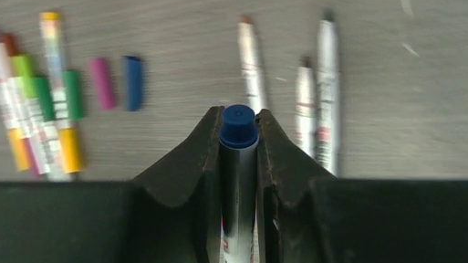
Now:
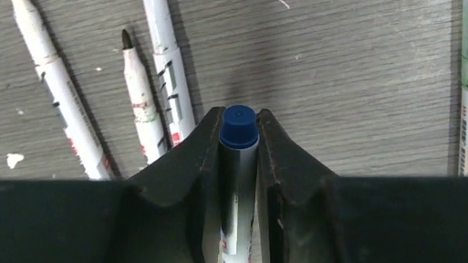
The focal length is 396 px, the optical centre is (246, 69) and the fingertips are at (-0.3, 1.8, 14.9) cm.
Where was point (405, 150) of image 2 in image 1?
out of view
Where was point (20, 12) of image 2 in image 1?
[243, 36]
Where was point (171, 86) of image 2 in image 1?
[328, 94]
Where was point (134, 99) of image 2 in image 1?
[300, 99]
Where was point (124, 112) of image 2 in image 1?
[291, 110]
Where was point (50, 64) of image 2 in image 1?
[254, 71]
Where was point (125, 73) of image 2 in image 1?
[297, 83]
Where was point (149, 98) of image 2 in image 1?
[312, 101]
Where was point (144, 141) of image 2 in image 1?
[302, 130]
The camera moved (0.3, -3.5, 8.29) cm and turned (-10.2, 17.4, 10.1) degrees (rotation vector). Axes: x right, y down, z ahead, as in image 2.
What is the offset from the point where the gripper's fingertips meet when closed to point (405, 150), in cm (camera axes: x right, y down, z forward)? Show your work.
Match in image 1: out of view, so can't triangulate
Depth by eye ≈ 15.5 cm
Right of the camera = (x - centre x) · depth / focal length = (405 - 246) · 15.5 / 396 = 6.2 cm
Down from the camera = (y - centre y) · depth / focal length = (150 - 69) · 15.5 / 396 = 3.2 cm
Offset = (right, down, depth) - fingertips = (6.2, 3.2, 15.5) - (-0.3, 1.8, 14.9) = (6.5, 1.4, 0.6) cm
Would closing now pinch that exact spot? no
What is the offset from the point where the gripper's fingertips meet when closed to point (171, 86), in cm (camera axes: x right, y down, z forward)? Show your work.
Match in image 1: (328, 94)
Lens distortion: small
Without the rotation = (328, 94) rotated by (10.2, -17.4, -10.1) degrees = (204, 19)
Disparity in y = 19 - 86 = -67 px
Pixels from centre = 19 - 69 = -50 px
Depth = (focal length · move down - pixels from centre · move ahead) / disparity = (396 · (-3.5) - (-50) · 8.29) / (-67) = (-1386 - (-414.5)) / (-67) = -971.5 / (-67) = 14.5 cm
Right of the camera = (x - centre x) · depth / focal length = (171 - 246) · 14.5 / 396 = -2.7 cm
Down from the camera = (y - centre y) · depth / focal length = (86 - 69) · 14.5 / 396 = 0.6 cm
Offset = (right, down, depth) - fingertips = (-2.7, 0.6, 14.5) - (-0.3, 1.8, 14.9) = (-2.4, -1.2, -0.4) cm
Would closing now pinch that exact spot? maybe
